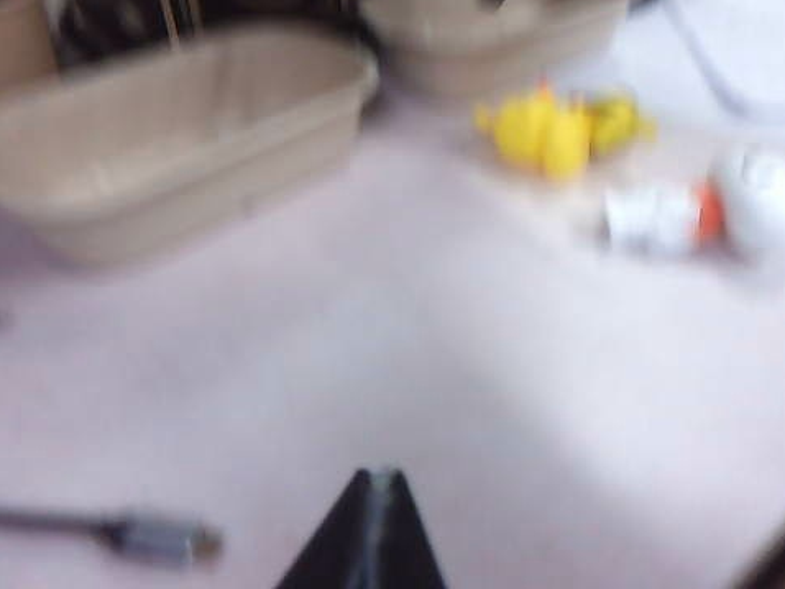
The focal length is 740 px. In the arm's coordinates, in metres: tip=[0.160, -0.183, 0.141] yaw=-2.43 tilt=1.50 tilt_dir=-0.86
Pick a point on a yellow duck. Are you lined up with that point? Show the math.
Yellow duck: pixel (549, 136)
Where the gripper would land if it went straight down: below the picture
Error right in the picture ≈ 0.051 m
Error up in the picture ≈ 0.263 m
Picture right, in the arm's axes = (cos(yaw), sin(yaw)) = (cos(-2.43), sin(-2.43)) = (-0.757, -0.653)
Picture up, in the arm's axes = (-sin(yaw), cos(yaw)) = (0.653, -0.757)
Move = error right * picture right + error up * picture up = 0.051 * (-0.757, -0.653) + 0.263 * (0.653, -0.757) = (0.133, -0.232) m
Target = tip + move = (0.160, -0.183) + (0.133, -0.232) = (0.293, -0.415) m
Length of the move = sqrt(0.133^2 + (-0.232)^2) = 0.267 m
Lined up (within 0.02 m)? 0.267 >= 0.02, so no
